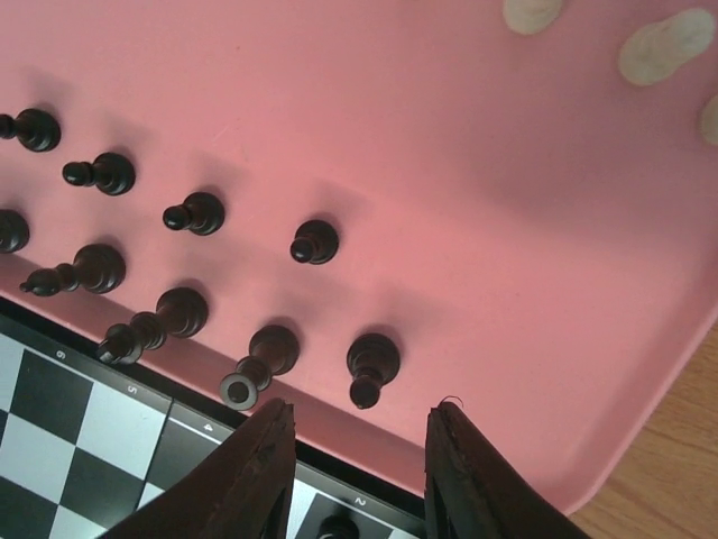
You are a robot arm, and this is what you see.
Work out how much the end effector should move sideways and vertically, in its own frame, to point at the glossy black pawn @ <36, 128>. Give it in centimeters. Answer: 12.0 left, then 4.9 up
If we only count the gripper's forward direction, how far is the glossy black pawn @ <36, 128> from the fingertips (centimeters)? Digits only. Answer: 9.0
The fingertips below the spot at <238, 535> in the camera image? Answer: no
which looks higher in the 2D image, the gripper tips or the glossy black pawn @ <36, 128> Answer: the glossy black pawn @ <36, 128>
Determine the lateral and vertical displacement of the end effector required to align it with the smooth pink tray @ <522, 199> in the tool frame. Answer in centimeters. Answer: 5.1 right, then 3.0 up
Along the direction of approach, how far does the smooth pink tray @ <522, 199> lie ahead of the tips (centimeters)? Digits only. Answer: 7.0
